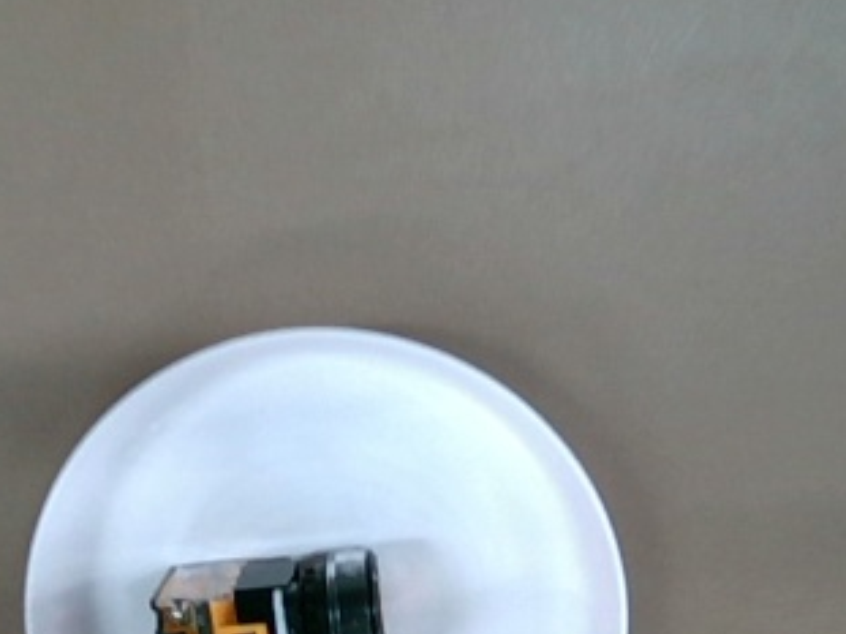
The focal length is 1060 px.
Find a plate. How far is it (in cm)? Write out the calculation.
Pixel: (303, 439)
Opposite edges: (28, 613), (624, 613)
Size in pixels = 624 - 28 = 596 px
Actual size ≈ 18.3 cm
Distance = focal length · actual size / size in pixels = 1060 · 18.3 / 596 = 32.5 cm
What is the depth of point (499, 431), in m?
0.320
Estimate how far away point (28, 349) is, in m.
0.328
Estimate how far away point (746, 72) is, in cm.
30.5
